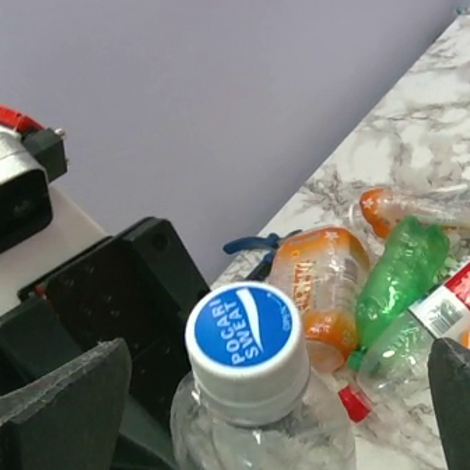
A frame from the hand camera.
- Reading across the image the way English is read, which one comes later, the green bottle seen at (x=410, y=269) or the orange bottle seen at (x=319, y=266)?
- The green bottle.
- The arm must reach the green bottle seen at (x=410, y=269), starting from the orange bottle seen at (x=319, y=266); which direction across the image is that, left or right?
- Right.
